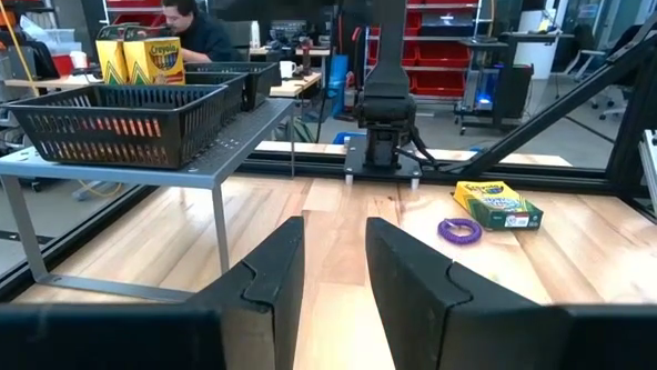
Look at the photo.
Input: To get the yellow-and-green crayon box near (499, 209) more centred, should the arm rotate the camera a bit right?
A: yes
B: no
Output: A: yes
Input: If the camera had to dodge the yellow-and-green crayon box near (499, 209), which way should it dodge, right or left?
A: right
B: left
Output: B: left
